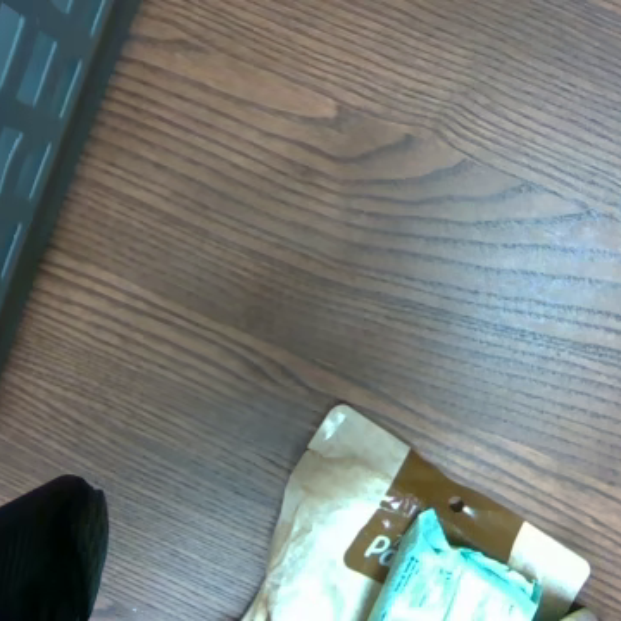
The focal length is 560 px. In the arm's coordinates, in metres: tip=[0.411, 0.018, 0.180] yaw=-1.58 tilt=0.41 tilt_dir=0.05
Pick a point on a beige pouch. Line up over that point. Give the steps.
Beige pouch: at (366, 483)
Spot straight below the gripper: (374, 362)
Error right in the picture ≈ -0.003 m
Error up in the picture ≈ -0.056 m
Picture right, in the arm's axes = (cos(yaw), sin(yaw)) = (cos(-1.58), sin(-1.58)) = (-0.009, -1.000)
Picture up, in the arm's axes = (-sin(yaw), cos(yaw)) = (1.000, -0.009)
Move = error right × picture right + error up × picture up = -0.003 × (-0.009, -1.000) + (-0.056) × (1.000, -0.009) = (-0.056, 0.004) m
Target = tip + move = (0.411, 0.018) + (-0.056, 0.004) = (0.355, 0.022) m
Length of the move = √((-0.056)² + 0.004²) = 0.056 m
Lined up to begin with (within 0.02 m)? 0.056 ≥ 0.02, so no
